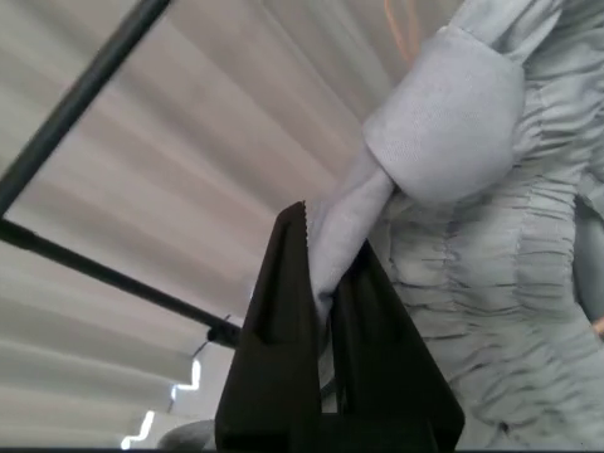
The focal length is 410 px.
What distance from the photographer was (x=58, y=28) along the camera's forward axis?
843 millimetres

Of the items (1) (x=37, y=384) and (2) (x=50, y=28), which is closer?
(2) (x=50, y=28)

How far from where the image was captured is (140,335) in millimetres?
1407

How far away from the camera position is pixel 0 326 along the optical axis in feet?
3.572

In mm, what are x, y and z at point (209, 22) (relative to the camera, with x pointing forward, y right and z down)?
(1024, -237, -523)

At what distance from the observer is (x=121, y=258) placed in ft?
3.938

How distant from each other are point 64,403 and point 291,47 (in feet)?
4.463

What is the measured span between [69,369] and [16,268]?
41.5 centimetres

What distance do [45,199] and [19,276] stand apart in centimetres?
24.6

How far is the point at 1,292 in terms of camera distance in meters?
1.063

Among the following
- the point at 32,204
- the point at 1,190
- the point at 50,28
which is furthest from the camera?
the point at 32,204

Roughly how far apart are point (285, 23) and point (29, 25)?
0.627 meters

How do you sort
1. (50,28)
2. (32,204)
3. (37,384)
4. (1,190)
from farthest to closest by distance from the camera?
(37,384), (32,204), (50,28), (1,190)

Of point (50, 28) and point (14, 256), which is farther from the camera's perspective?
point (14, 256)

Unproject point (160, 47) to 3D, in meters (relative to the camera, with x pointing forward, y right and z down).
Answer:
(0.990, -0.353, -0.447)

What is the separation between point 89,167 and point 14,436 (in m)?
0.937

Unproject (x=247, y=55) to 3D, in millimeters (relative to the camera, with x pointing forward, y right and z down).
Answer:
(1122, -153, -474)

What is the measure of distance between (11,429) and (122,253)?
0.693 m

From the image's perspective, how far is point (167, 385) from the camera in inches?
61.13

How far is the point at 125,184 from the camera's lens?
1.119 m

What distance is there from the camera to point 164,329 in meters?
1.453

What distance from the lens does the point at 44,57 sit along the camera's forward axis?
0.854 m

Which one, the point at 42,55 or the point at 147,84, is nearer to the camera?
the point at 42,55
